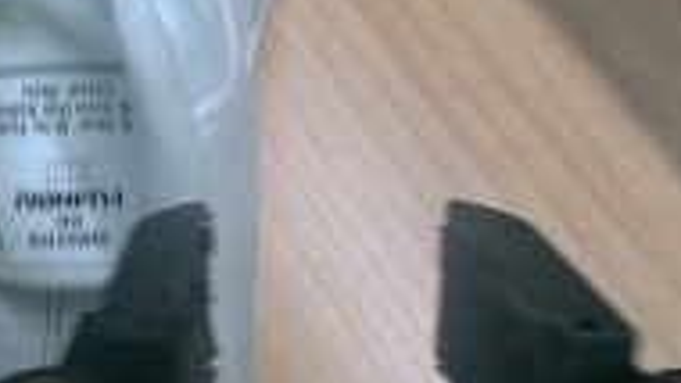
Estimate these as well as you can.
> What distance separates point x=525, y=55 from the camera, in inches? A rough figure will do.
Close to 9 in.
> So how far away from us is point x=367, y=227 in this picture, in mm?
Approximately 212 mm.
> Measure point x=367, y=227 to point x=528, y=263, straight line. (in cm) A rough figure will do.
About 13 cm apart.
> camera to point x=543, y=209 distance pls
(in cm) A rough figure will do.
Close to 22 cm.
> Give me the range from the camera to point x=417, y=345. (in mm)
I'd estimate 203 mm.
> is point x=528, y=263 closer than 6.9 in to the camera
Yes
